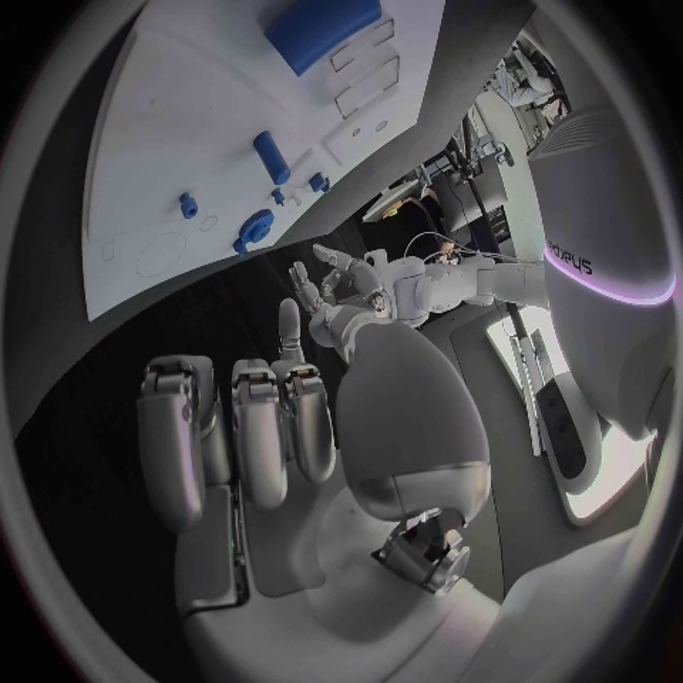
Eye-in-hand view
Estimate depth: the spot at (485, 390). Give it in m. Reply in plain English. Along the camera's viewing axis, the spot at (485, 390) is 1.833 m out.
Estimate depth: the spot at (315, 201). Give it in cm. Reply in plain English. The spot at (315, 201) appears at a camera distance of 36.7 cm.
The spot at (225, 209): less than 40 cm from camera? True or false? true
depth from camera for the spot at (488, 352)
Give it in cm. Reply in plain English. The spot at (488, 352) sits 205.4 cm from the camera.
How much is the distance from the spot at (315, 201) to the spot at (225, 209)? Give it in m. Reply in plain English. The Euclidean distance from the spot at (315, 201) to the spot at (225, 209) measures 0.238 m.
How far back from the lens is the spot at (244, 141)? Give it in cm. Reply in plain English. Relative to the camera, the spot at (244, 141) sits at a depth of 10.7 cm.
